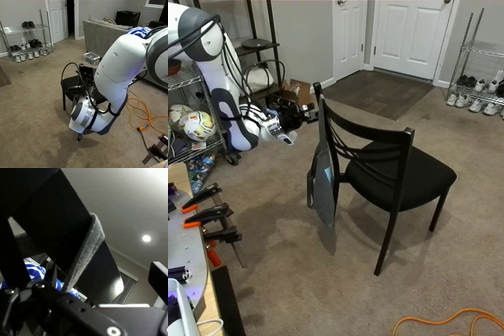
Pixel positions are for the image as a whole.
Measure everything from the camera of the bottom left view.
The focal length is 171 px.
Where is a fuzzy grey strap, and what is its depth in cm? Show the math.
Position in the image: (87, 250)
Edge pixels: (75, 284), (99, 220)
Span in pixels = √((99 - 75)² + (284 - 220)²) = 68 px
Real span ≈ 6.2 cm
Distance from the camera = focal length × real span / span in pixels = 171 × 6.2 / 68 = 15.6 cm
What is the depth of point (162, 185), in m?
2.225
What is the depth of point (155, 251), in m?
3.659
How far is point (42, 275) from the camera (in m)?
1.395
